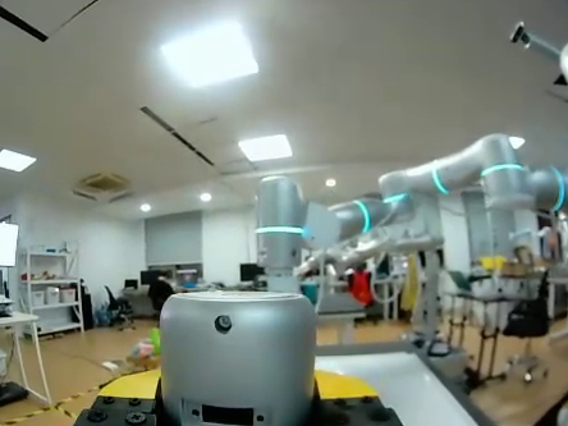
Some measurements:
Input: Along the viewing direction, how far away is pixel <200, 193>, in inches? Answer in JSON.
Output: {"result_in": 187.0}
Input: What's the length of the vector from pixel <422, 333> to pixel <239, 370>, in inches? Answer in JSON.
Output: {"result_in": 99.5}
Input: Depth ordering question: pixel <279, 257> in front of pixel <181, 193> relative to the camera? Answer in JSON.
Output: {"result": true}
